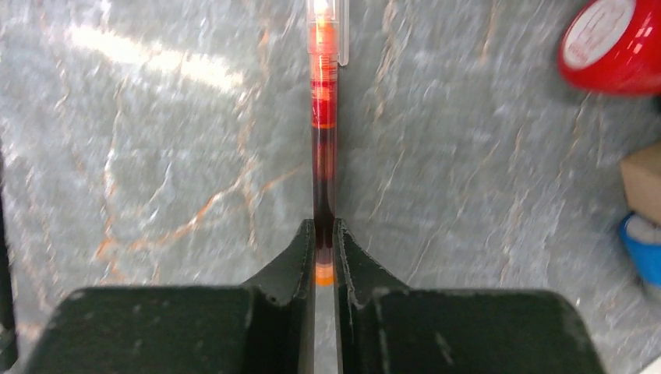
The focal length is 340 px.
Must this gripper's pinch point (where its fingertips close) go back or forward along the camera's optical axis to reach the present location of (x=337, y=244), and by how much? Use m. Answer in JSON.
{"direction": "back", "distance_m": 0.037}

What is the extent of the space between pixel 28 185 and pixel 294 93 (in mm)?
119

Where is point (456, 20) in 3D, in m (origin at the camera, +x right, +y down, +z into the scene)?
(0.047, -0.062, 0.124)

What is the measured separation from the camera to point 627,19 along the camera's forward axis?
10.2cm

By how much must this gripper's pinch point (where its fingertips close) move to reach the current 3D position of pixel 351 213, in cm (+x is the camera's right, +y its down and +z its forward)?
(1.2, -0.5, 0.9)

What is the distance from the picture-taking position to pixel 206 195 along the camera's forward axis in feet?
0.489

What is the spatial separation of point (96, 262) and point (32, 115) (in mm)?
71

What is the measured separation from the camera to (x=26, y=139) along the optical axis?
133 mm

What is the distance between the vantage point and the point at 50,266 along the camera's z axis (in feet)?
0.525

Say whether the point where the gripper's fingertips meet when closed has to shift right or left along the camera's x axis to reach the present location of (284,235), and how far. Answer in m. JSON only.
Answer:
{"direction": "left", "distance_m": 0.020}

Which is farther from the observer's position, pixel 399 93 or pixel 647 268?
pixel 647 268

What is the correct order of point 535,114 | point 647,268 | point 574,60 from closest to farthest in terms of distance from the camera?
point 574,60, point 535,114, point 647,268

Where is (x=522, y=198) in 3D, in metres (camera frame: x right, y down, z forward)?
(0.094, 0.005, 0.162)

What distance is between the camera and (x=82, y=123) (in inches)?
5.17

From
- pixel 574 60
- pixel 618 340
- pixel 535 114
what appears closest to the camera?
pixel 574 60

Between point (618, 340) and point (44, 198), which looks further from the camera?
point (618, 340)

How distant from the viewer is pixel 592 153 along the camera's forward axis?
15.3 centimetres

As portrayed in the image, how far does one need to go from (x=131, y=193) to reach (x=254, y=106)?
6.8cm

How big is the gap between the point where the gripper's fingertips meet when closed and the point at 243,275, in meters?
0.055

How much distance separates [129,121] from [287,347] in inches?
4.75

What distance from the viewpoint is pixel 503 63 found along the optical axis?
0.434ft

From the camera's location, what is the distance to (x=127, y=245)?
0.158 m

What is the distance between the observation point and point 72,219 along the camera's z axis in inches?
5.90

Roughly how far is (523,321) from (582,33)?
128mm

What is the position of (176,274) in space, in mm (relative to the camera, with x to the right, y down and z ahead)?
(-76, 43, 168)

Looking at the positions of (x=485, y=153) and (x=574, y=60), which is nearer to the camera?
(x=574, y=60)

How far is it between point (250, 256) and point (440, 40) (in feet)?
0.417
